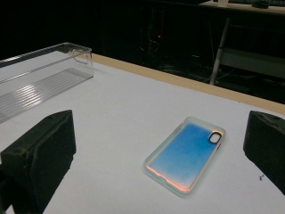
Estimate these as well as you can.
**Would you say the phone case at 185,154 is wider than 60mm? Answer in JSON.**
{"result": true}

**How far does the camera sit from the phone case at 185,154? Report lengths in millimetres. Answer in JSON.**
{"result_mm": 296}

